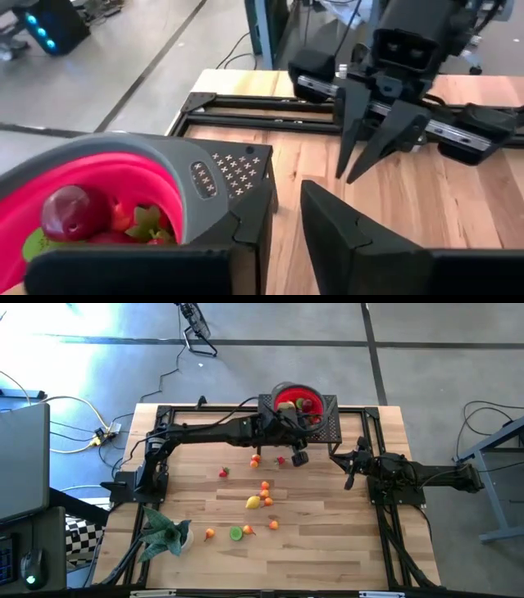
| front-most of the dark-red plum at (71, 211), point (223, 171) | The dark-red plum at (71, 211). |
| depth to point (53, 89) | 227 cm. |
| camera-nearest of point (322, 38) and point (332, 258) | Point (332, 258). |
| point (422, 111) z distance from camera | 21 cm. |
